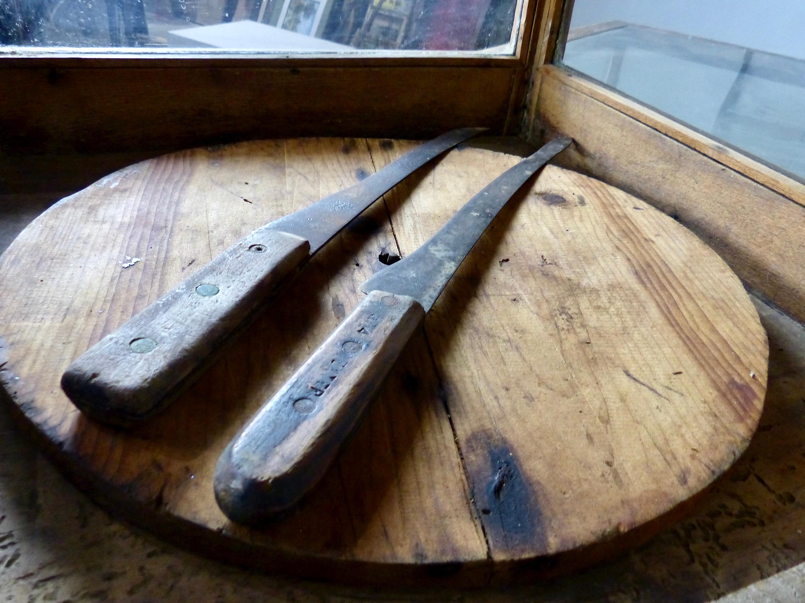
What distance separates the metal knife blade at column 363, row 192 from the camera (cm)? 45.0 cm
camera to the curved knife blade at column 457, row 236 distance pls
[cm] 40.9 cm
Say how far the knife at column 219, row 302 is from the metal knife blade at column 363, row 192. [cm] 15.3 cm
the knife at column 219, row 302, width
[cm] 2.8 cm
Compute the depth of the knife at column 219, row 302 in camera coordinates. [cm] 32.2 cm
